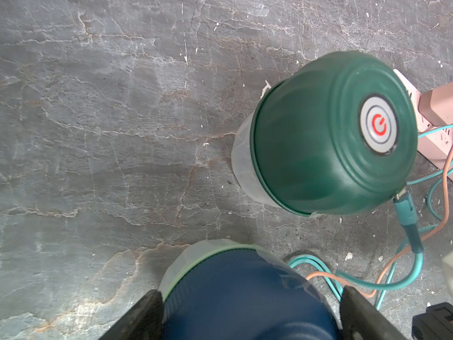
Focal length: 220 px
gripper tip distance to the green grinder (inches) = 2.9
